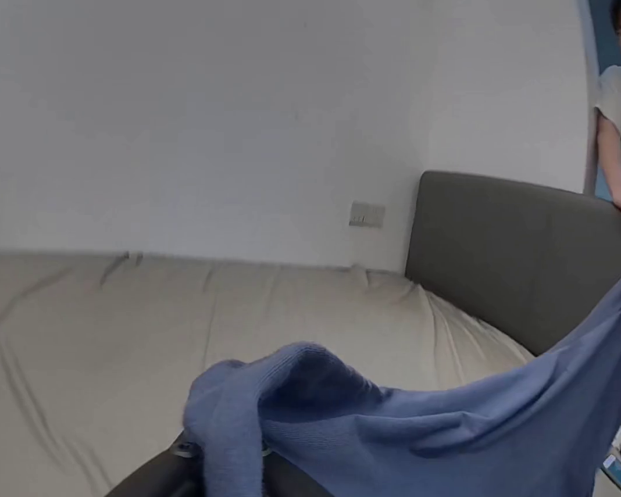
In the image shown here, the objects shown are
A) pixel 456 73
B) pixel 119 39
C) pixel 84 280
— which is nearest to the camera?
pixel 84 280

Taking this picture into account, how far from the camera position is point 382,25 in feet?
4.355

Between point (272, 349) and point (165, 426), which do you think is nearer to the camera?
point (165, 426)

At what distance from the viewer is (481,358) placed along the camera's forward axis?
851 mm

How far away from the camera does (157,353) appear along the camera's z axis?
619mm

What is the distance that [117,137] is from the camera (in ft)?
3.583

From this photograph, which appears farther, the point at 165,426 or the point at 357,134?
the point at 357,134

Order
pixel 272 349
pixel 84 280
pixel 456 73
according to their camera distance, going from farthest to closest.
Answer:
pixel 456 73 > pixel 84 280 > pixel 272 349

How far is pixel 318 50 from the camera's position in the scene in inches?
50.04

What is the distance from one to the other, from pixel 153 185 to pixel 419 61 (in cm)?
135.3

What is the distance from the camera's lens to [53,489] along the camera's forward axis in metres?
0.249

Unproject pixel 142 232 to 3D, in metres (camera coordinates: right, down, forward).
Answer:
(-0.671, -0.074, 1.213)

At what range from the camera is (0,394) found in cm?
35.2

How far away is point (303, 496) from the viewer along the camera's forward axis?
0.065 meters

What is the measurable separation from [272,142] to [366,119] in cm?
44.0

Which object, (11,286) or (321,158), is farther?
(321,158)

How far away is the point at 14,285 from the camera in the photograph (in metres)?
0.740

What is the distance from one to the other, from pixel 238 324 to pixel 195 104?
0.876 meters

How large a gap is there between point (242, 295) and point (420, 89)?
49.93 inches

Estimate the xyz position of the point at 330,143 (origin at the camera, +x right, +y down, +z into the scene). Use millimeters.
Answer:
(98, -444, 1388)

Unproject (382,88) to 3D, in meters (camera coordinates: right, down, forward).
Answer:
(0.358, -0.720, 1.402)

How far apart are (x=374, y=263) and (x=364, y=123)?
0.644m

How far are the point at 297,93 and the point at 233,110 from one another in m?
0.276
